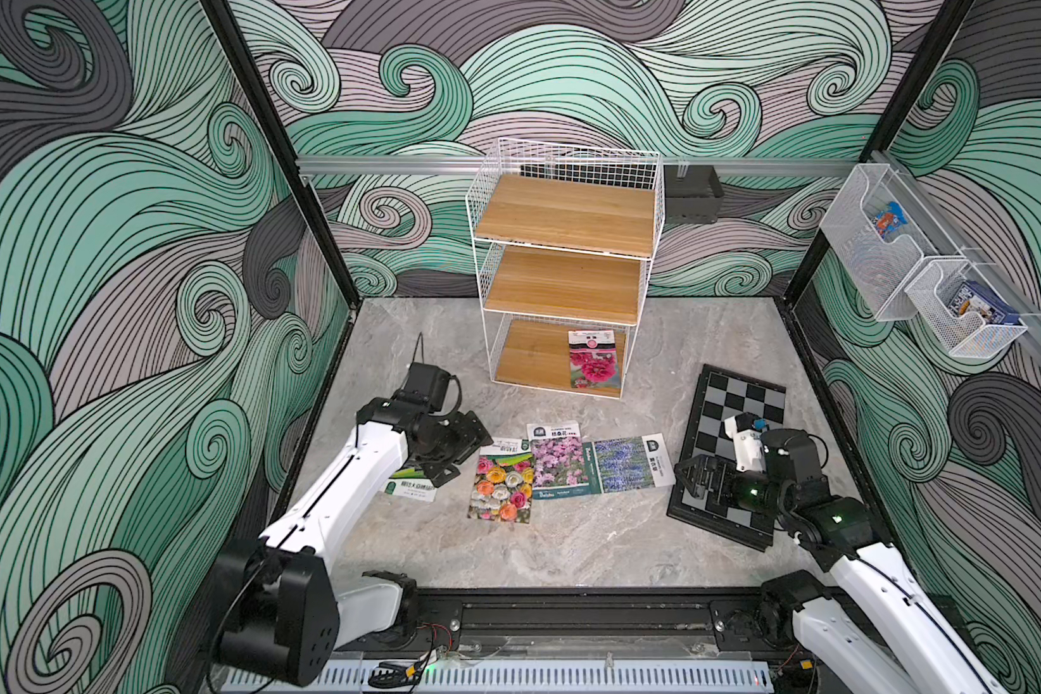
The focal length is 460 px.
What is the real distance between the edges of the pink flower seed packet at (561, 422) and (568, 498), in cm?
15.9
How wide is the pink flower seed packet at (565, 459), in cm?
13.5
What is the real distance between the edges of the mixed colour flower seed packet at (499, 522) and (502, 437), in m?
0.17
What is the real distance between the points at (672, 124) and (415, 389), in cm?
71.6
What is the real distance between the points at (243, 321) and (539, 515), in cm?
65.5
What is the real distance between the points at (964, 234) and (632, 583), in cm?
79.7
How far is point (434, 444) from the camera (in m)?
0.69
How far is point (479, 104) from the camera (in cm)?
89.7
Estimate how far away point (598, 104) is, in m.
0.89
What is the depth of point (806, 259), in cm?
116.9
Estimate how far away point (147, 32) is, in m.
0.65
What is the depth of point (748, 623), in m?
0.74
